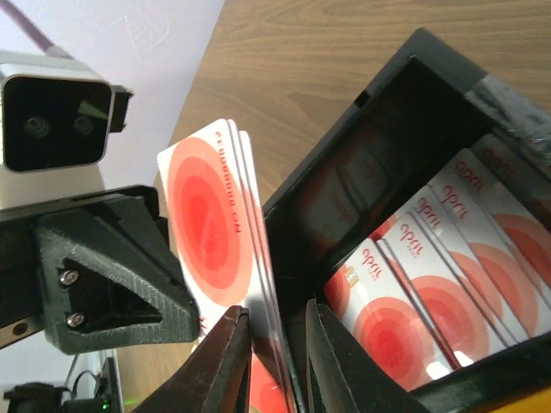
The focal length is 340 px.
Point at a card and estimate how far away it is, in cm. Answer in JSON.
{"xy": [467, 331], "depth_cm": 15.1}
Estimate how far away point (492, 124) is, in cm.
10.8
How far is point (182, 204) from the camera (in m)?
0.112
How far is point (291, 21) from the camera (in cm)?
38.4
